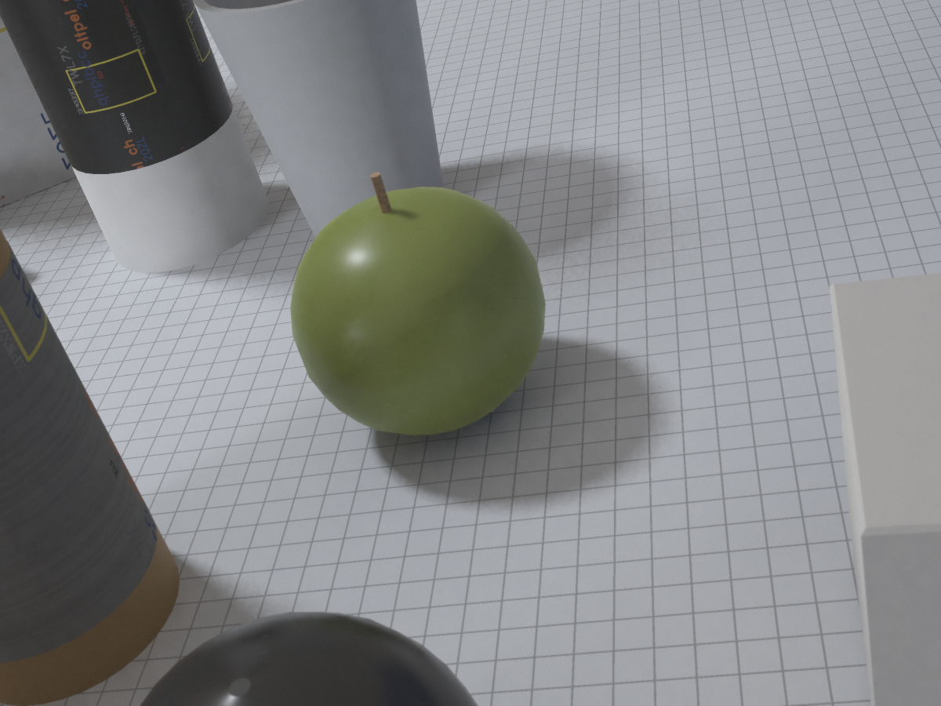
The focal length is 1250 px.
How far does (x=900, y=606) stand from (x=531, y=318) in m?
0.14

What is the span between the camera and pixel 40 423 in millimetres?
258

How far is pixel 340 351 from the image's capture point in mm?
299

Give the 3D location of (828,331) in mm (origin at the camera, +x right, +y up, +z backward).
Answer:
(93, 6, -326)

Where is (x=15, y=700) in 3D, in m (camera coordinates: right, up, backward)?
(-0.104, -0.079, -0.286)

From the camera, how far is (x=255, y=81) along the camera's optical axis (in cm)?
38.7

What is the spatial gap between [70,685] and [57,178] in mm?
296

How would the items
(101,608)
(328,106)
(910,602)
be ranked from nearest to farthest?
(910,602) < (101,608) < (328,106)

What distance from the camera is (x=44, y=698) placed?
11.19 inches

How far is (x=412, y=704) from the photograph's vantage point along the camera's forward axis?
0.618ft

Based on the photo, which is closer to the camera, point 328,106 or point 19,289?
point 19,289

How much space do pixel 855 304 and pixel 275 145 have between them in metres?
0.24

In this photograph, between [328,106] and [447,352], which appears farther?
[328,106]

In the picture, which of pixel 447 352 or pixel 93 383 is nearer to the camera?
pixel 447 352

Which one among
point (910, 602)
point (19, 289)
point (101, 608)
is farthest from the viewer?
point (101, 608)

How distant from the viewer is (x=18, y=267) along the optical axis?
25.9 cm

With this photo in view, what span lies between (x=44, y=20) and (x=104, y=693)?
8.45 inches

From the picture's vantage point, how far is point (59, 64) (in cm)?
39.8

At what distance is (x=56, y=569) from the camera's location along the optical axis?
269 mm

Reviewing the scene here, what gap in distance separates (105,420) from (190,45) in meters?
0.13

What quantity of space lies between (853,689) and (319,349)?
5.63 inches

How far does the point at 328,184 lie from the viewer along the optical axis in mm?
407

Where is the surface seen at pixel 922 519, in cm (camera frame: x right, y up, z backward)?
(6.3, -2.3, -17.4)
